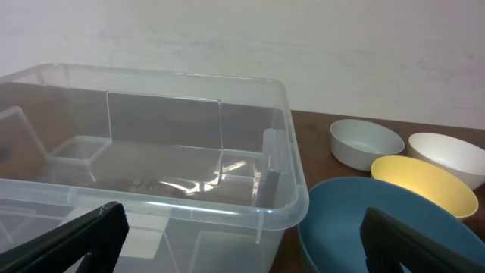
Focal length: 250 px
Does the blue bowl at [342, 196] come after or before the image centre in a left-to-right scan?
Answer:
after
Where would the blue bowl at [342, 196] land, top or bottom, once the image is given a quarter-turn counterclockwise?
Answer:
top
